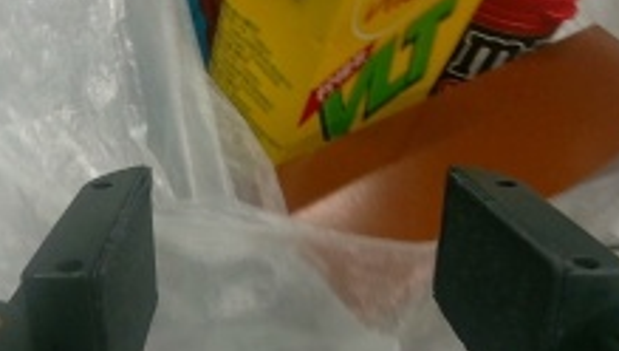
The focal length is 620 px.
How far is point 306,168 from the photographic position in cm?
16.6

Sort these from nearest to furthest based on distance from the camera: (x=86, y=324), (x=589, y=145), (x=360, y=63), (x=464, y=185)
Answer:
(x=86, y=324) → (x=464, y=185) → (x=360, y=63) → (x=589, y=145)

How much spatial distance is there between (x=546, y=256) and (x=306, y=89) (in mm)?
94

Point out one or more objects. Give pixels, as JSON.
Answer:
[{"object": "crumpled film", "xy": [224, 318]}]

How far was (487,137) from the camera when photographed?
19.3 cm

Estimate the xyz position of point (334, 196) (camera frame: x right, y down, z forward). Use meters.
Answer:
(0.006, 0.006, 0.161)

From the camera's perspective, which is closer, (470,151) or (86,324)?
(86,324)

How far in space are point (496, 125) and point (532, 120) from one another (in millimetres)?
15

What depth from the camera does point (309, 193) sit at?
16.0cm

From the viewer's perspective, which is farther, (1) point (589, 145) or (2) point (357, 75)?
(1) point (589, 145)

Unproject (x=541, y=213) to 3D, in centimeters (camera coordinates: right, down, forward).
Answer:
(3.3, 0.6, 9.2)

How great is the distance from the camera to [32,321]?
0.07m

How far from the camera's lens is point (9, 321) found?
0.228ft

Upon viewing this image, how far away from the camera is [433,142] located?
0.607ft

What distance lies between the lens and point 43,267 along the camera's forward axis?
7.3cm

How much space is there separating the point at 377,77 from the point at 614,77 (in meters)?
0.11

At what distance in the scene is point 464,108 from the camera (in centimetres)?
20.0
